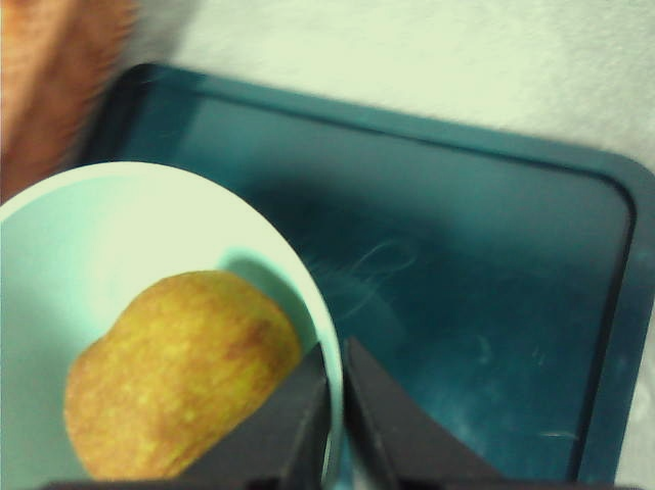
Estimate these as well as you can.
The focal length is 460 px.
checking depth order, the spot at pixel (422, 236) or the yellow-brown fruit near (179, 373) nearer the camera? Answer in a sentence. Of the spot at pixel (422, 236) and the yellow-brown fruit near (179, 373), the camera is closer to the yellow-brown fruit near (179, 373).
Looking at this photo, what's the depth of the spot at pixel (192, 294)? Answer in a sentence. The spot at pixel (192, 294) lies at roughly 130 millimeters from the camera.
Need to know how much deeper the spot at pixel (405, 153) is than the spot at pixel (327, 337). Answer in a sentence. The distance from the camera to the spot at pixel (405, 153) exceeds that to the spot at pixel (327, 337) by 111 millimeters.
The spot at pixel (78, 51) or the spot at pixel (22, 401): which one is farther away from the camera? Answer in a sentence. Of the spot at pixel (78, 51) and the spot at pixel (22, 401), the one with the larger depth is the spot at pixel (78, 51).
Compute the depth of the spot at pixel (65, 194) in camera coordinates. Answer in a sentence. The distance between the lens and the spot at pixel (65, 194) is 118 millimeters.
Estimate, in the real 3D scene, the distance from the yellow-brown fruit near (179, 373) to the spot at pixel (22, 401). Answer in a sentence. The estimated distance from the spot at pixel (22, 401) to the yellow-brown fruit near (179, 373) is 56 millimeters.
